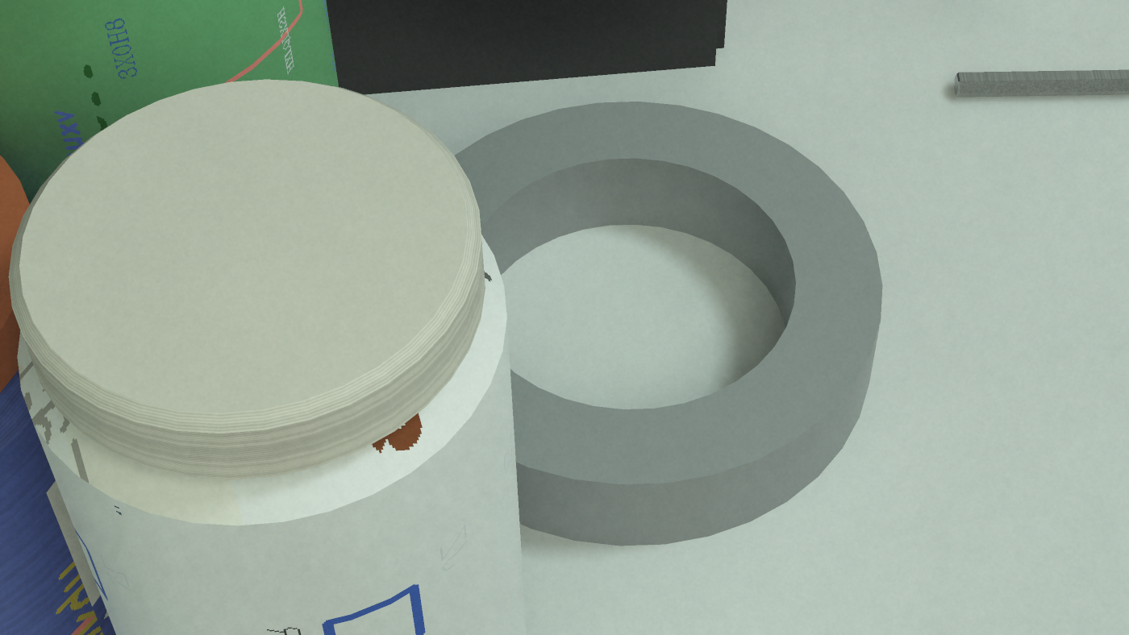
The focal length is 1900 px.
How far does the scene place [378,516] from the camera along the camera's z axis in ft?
0.902

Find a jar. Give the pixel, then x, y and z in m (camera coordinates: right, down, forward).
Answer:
(274, 370), at (-0.040, 0.007, 0.260)

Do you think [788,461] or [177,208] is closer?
[177,208]

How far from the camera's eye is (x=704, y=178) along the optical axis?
46.0 cm

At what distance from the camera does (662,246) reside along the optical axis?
47.5cm

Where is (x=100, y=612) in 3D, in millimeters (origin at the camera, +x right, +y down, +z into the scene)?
(-88, 56, 358)

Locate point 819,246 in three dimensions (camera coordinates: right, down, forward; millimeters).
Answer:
(59, -16, 442)

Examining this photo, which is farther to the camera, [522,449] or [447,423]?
[522,449]

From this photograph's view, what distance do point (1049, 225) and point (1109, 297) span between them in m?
0.026

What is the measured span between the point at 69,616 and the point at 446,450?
0.110 metres

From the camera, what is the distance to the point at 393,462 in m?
0.272

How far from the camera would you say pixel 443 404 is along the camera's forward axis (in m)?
0.276

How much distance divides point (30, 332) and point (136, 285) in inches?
0.63

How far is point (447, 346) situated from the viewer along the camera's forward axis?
0.882 ft

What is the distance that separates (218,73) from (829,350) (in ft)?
0.509

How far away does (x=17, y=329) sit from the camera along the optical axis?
308 millimetres

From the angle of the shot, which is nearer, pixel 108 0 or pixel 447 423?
pixel 447 423

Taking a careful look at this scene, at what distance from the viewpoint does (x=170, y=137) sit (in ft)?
0.946
